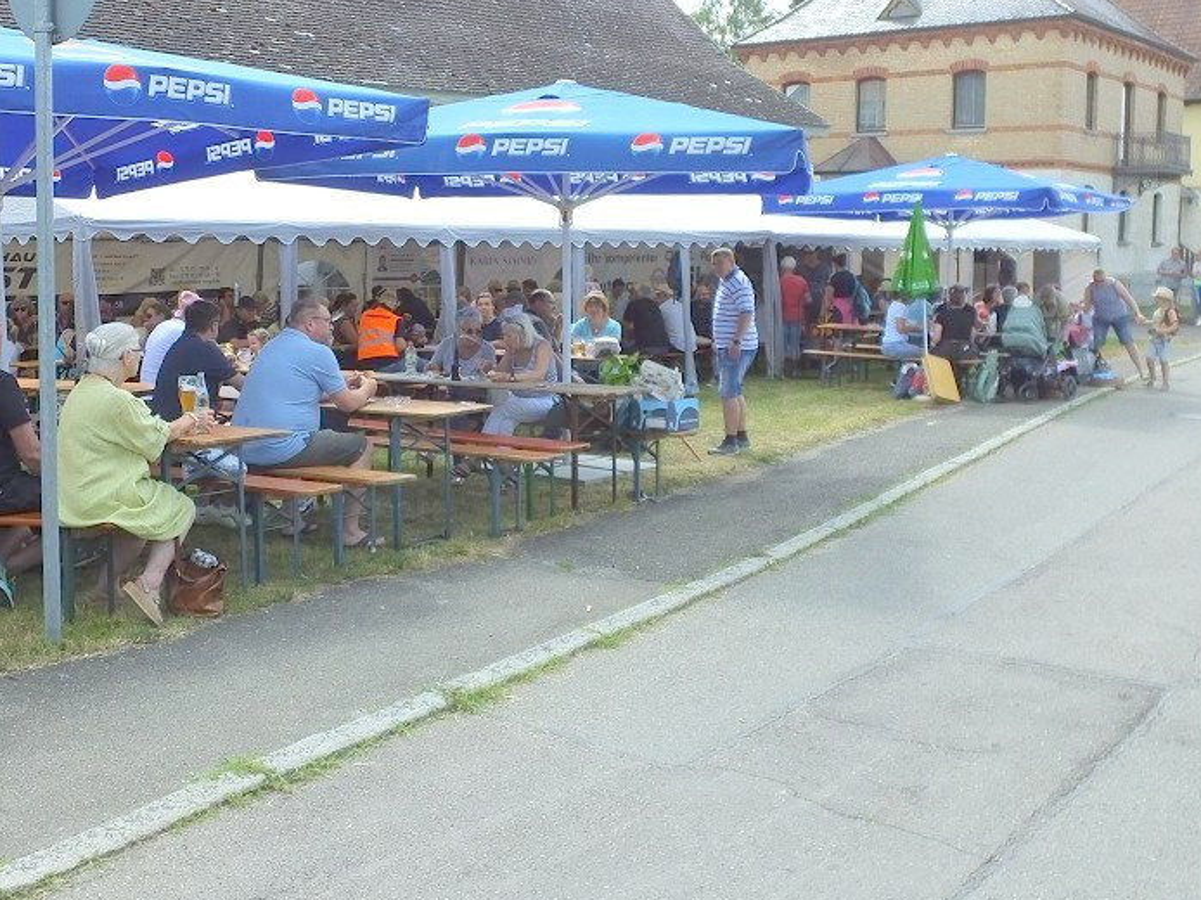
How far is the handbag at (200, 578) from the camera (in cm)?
659.4
